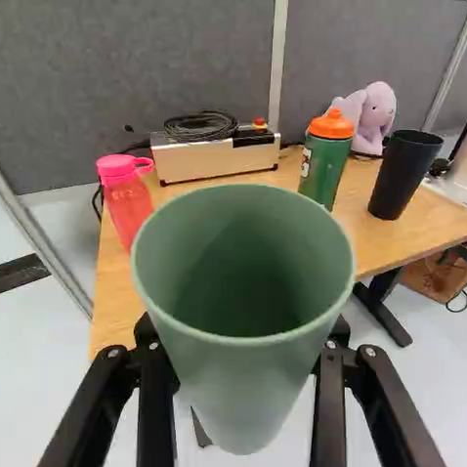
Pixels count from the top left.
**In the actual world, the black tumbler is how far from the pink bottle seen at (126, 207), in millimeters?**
511 mm

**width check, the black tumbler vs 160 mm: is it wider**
no

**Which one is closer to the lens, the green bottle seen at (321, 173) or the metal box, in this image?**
the green bottle

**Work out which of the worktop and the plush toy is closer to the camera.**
the worktop

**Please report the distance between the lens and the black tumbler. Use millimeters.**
458 mm

